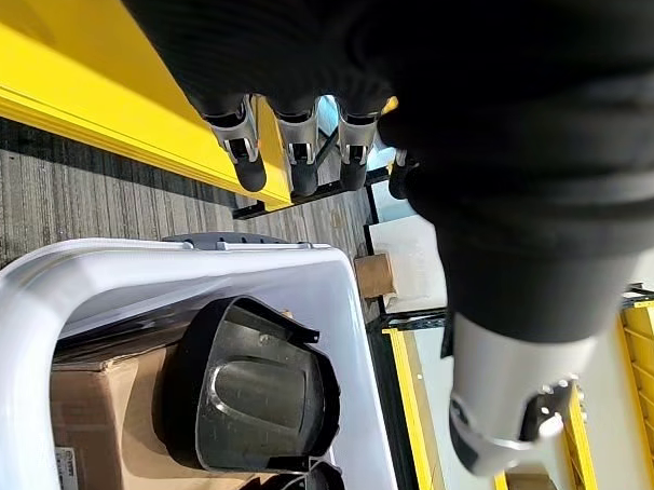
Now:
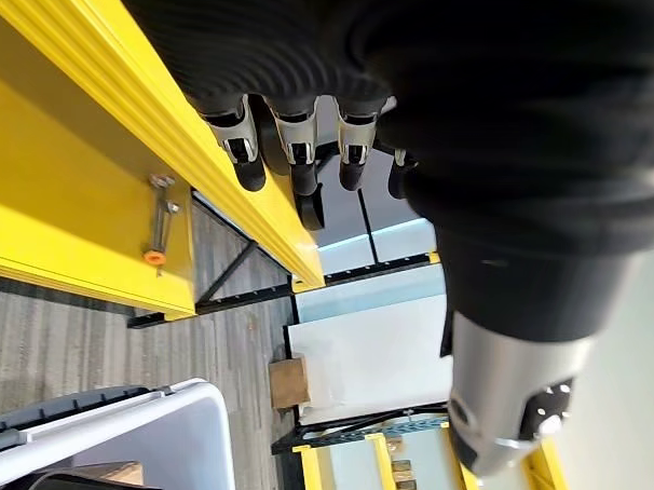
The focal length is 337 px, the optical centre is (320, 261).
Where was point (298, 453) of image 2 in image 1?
[386, 335]
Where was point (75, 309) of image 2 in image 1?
[188, 199]
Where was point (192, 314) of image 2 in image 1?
[288, 204]
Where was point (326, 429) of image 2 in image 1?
[410, 317]
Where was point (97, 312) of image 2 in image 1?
[207, 203]
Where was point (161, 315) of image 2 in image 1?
[261, 204]
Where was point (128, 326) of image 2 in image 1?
[234, 217]
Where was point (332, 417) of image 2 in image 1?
[417, 307]
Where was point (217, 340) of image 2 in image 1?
[308, 234]
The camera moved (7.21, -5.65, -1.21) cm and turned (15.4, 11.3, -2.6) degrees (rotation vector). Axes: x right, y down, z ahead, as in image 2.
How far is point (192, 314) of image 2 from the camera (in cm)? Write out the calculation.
Match in image 1: (288, 204)
Lens distortion: small
Without the rotation = (288, 204) rotated by (-15.4, -11.3, 2.6) degrees = (220, 292)
Parallax in x = 220 − 192 = 28 px
Pixels from centre = 220 − 320 = -100 px
Depth = (focal length × move right − pixels from centre × move ahead) ÷ parallax = (337 × 7.21 − (-100) × (-1.21)) ÷ 28 = (2429.77 − 121) ÷ 28 = 2308.77 ÷ 28 = 82.5 cm
